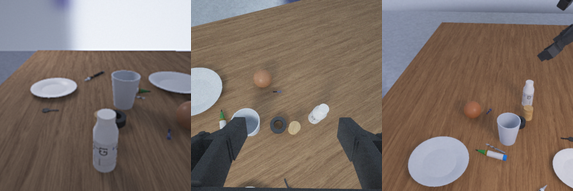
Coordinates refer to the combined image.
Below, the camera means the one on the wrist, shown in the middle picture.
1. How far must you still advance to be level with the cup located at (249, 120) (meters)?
0.273 m in the pointing direction.
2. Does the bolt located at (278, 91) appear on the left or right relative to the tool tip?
Looks like left.
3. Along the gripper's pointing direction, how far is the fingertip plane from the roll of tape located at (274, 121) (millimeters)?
The roll of tape located at (274, 121): 268 mm.
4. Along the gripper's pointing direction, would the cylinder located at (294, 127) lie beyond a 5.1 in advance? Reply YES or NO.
YES
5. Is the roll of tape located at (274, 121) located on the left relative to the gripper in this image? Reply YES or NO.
YES
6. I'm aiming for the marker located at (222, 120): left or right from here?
I'm going with left.
